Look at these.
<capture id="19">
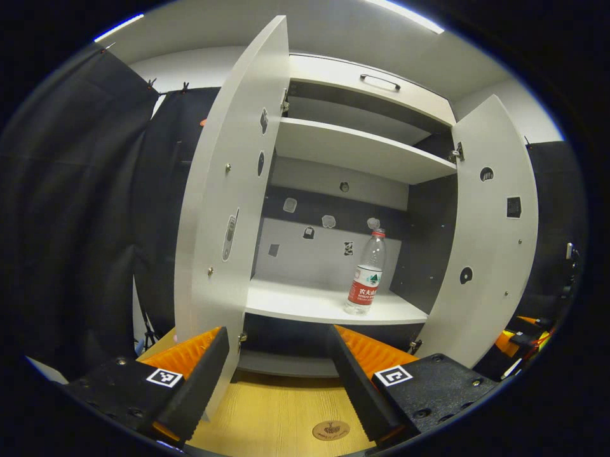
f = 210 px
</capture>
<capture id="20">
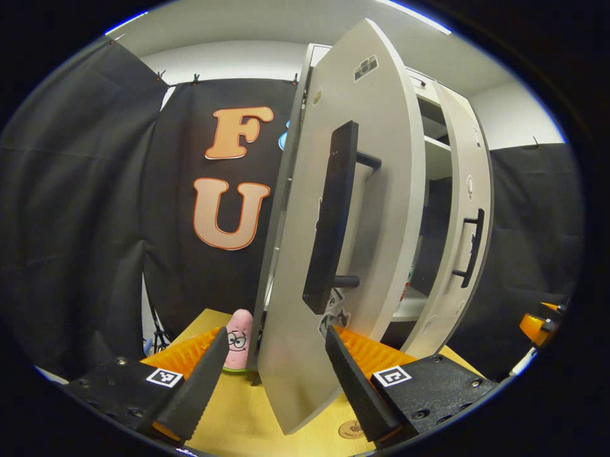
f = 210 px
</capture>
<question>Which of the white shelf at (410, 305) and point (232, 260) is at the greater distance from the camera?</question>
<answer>Point (232, 260)</answer>
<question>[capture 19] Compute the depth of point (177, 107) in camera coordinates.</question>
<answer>Roughly 77.0 cm</answer>
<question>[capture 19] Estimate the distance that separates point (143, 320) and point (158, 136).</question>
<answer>Roughly 108.0 cm</answer>
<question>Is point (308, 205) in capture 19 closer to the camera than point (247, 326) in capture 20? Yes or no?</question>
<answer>No</answer>
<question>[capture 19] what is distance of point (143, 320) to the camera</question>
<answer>Roughly 66.9 cm</answer>
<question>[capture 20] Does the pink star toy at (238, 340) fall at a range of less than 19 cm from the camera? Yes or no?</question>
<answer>No</answer>
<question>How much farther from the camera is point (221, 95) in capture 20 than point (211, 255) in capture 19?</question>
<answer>62.0 cm</answer>
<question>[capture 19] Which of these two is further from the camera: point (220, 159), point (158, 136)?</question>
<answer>Point (158, 136)</answer>
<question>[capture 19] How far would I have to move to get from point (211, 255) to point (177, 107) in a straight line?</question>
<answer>Roughly 117.7 cm</answer>
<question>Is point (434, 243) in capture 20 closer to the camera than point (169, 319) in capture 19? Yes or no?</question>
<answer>Yes</answer>
